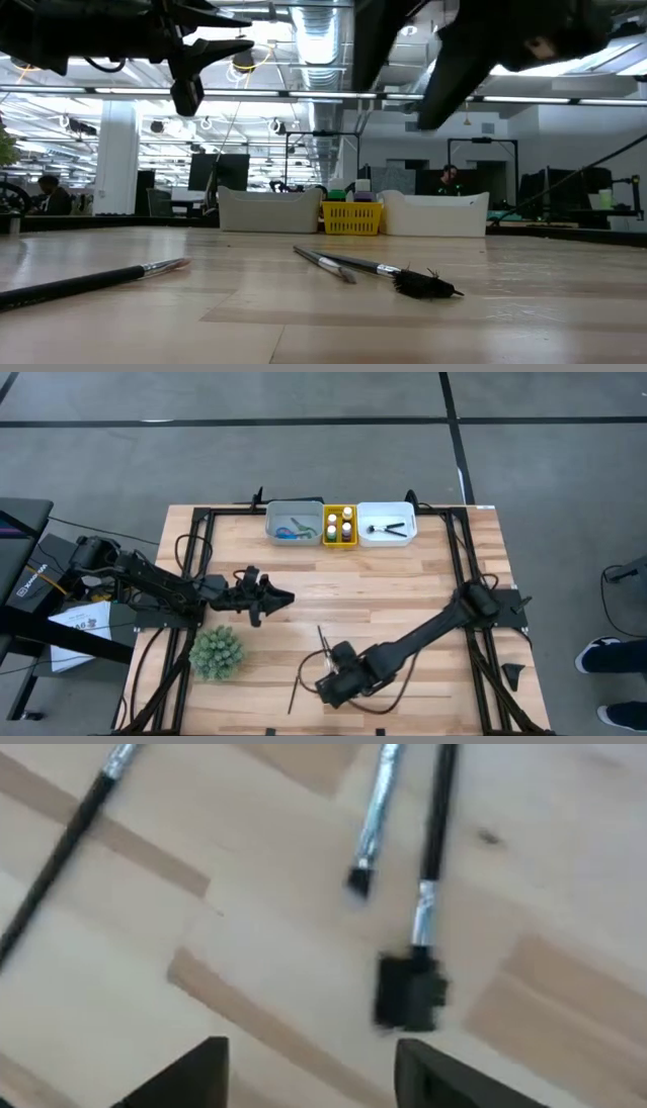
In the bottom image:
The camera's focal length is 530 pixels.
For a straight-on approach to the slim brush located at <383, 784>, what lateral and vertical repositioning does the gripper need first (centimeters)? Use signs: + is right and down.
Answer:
(+2.7, -5.1)
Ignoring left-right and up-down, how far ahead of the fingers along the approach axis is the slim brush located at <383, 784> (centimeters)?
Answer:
8.2
